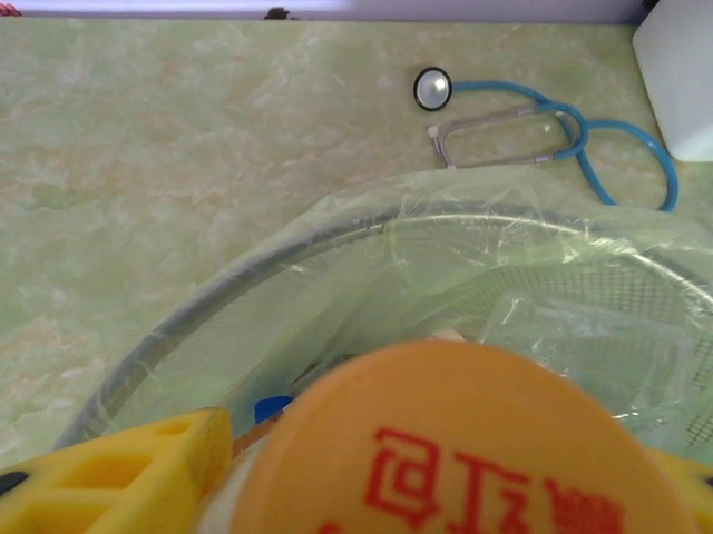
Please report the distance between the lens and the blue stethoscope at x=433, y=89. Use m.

0.475

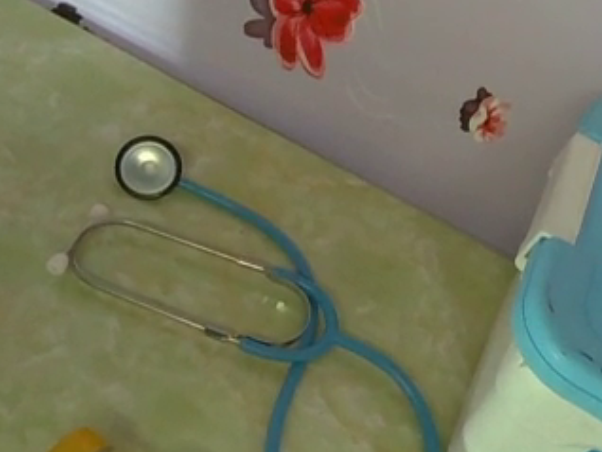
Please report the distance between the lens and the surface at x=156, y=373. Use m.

0.463

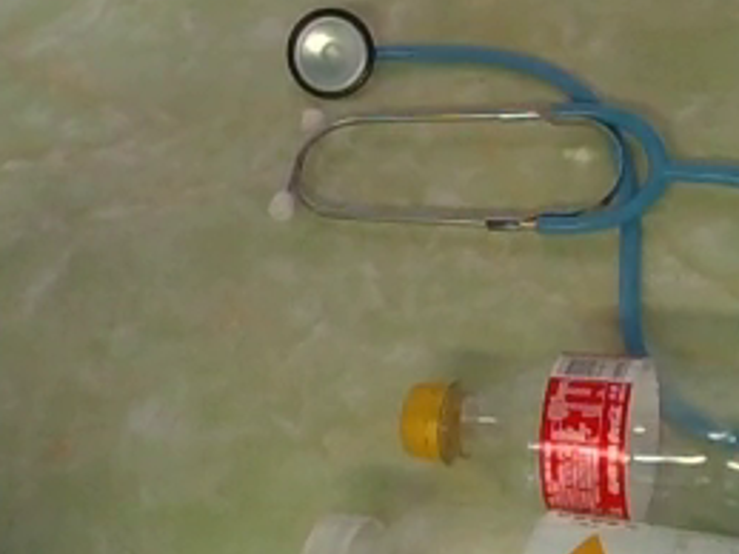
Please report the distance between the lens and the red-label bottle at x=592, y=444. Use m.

0.392

